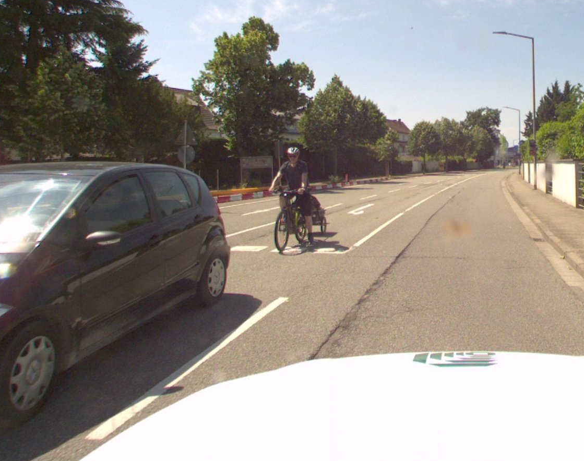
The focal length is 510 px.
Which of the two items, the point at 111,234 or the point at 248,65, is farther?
the point at 248,65

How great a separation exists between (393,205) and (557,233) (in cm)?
916

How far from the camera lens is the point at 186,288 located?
5867mm

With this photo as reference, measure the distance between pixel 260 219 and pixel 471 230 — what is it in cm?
606

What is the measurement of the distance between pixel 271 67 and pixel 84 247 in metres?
33.5

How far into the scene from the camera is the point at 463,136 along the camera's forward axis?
73618 mm

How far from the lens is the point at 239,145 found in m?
34.7

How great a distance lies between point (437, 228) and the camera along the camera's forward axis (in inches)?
470

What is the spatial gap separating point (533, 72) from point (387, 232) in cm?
1861

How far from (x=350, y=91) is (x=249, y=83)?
44.2 feet

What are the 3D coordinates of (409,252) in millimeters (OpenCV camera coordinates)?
(2062, 415, 8885)

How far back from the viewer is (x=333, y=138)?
42618 millimetres

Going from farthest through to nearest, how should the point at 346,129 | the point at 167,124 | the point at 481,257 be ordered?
the point at 346,129 → the point at 167,124 → the point at 481,257

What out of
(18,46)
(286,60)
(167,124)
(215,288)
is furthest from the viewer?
(286,60)

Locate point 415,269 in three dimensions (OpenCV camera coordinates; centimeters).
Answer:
(180, 60, 744)

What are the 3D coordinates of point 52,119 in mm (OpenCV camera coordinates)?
(-9253, -4618, 24084)

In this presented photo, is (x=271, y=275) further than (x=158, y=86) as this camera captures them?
No

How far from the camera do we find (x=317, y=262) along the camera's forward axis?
27.3ft

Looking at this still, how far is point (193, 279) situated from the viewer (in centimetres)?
577

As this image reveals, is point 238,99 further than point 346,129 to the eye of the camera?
No

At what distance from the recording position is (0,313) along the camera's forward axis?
369 cm

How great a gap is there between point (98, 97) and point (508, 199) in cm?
1820

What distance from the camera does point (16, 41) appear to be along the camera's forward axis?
28006mm
